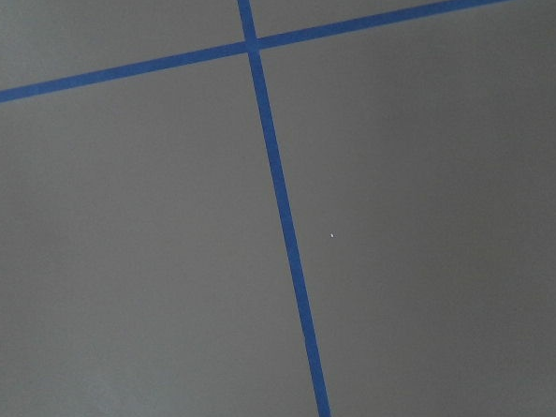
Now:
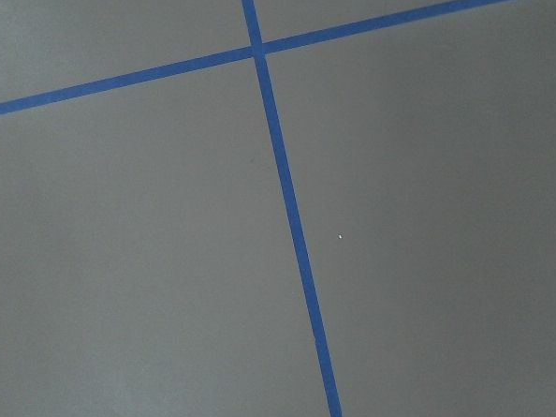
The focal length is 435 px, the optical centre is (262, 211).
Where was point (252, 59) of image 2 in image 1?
[246, 54]
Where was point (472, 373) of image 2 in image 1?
[460, 374]
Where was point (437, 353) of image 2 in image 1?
[426, 354]
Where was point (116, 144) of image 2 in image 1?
[105, 138]
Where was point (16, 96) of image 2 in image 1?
[2, 87]
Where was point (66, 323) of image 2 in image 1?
[52, 321]
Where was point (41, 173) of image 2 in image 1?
[27, 167]
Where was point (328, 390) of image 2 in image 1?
[317, 390]
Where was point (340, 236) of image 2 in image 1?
[332, 235]
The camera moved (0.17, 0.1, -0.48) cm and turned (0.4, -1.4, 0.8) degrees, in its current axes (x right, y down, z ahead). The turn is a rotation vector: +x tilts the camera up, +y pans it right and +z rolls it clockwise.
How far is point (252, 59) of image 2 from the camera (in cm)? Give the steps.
In image 1: (246, 54)
Lens distortion: small
Without the rotation = (246, 54) rotated by (-0.4, 1.4, -0.8) degrees = (255, 58)
Parallax in x = 255 - 252 = 3 px, too small to triangulate
Depth by eye ≈ 37.7 cm
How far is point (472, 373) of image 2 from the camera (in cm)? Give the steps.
In image 1: (460, 374)
Lens distortion: small
Without the rotation = (460, 374) rotated by (-0.4, 1.4, -0.8) degrees = (476, 376)
Parallax in x = 476 - 472 = 4 px, too small to triangulate
Depth by eye ≈ 37.2 cm
